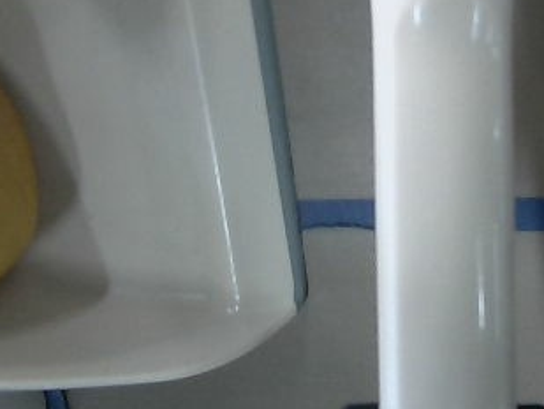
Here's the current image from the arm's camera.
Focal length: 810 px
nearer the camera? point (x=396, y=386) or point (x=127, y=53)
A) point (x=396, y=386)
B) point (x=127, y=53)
A
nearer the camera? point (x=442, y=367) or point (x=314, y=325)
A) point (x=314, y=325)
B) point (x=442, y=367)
B
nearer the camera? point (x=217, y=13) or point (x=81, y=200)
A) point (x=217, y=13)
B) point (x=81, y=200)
A
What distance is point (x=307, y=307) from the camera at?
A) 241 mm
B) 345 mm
A
